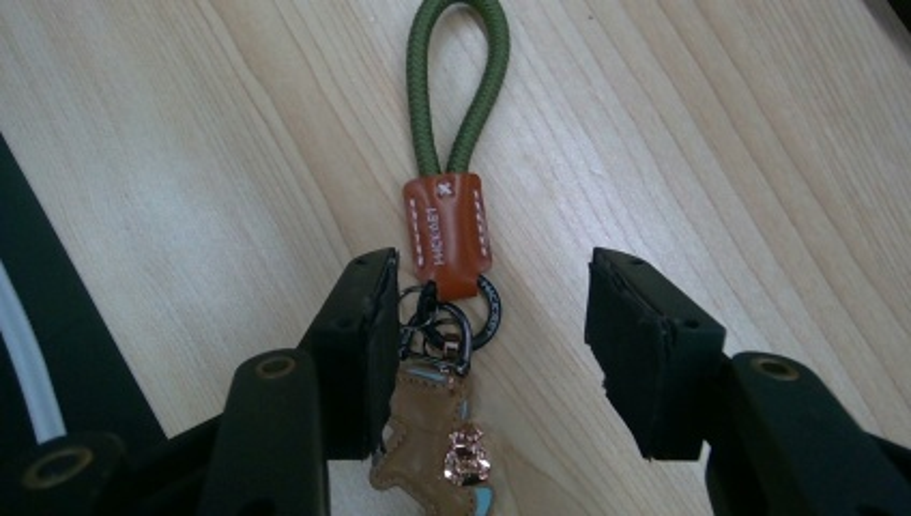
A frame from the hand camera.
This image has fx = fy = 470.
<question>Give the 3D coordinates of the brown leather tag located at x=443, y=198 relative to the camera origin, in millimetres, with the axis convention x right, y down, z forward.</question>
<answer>[-3, -18, 147]</answer>
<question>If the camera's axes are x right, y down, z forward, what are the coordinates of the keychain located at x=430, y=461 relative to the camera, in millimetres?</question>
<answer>[-8, 68, 155]</answer>
